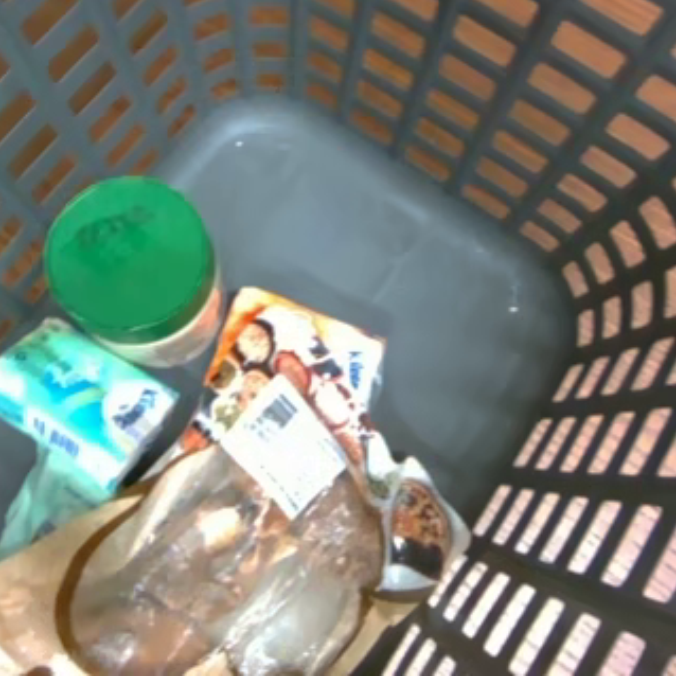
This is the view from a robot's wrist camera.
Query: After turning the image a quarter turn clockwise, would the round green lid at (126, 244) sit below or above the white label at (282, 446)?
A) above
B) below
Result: A) above
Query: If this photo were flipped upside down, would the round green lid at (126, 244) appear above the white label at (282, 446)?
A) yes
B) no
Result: B) no
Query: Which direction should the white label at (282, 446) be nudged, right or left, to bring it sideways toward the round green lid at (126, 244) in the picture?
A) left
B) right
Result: A) left
